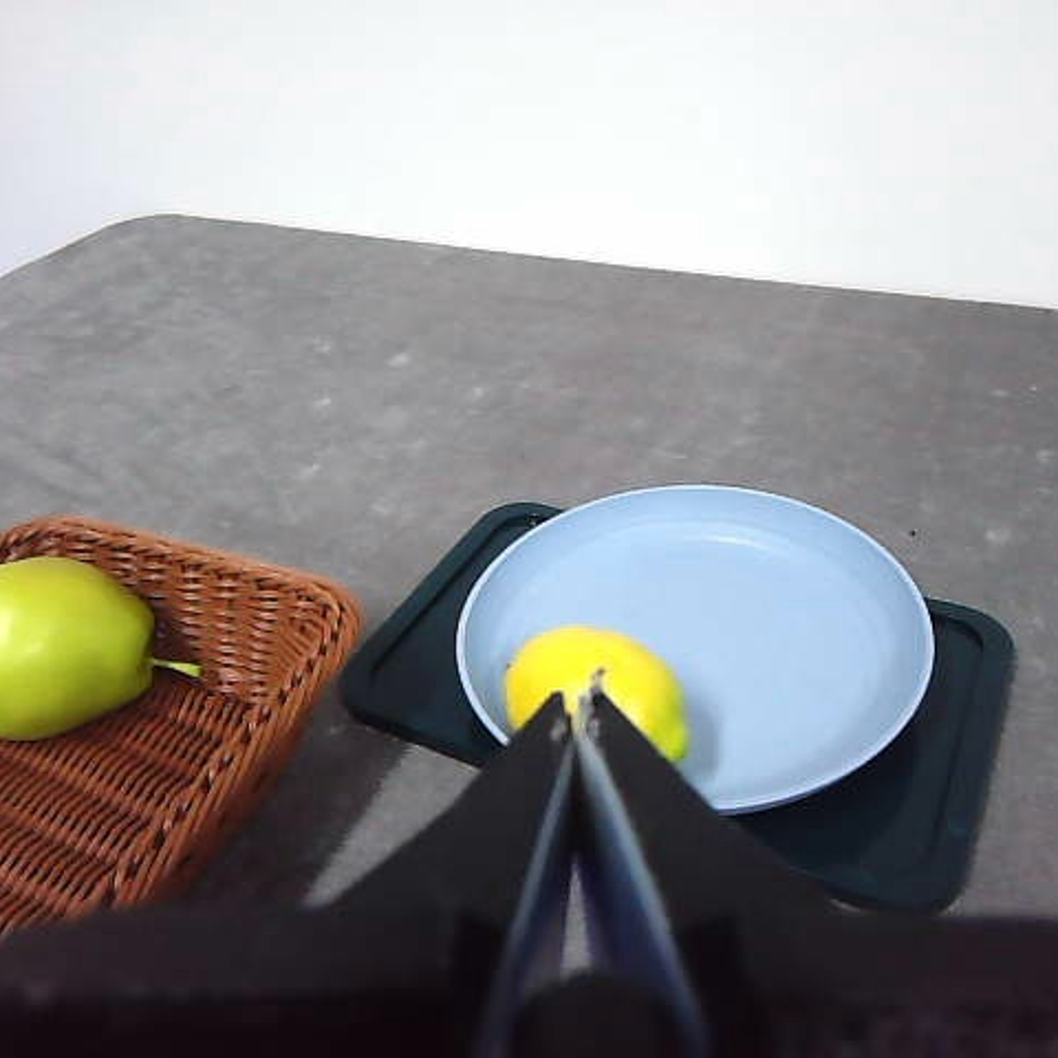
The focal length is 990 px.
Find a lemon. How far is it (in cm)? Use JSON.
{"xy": [629, 679], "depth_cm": 36.3}
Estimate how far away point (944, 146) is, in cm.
67.1
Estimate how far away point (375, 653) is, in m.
0.462
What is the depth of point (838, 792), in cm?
38.1
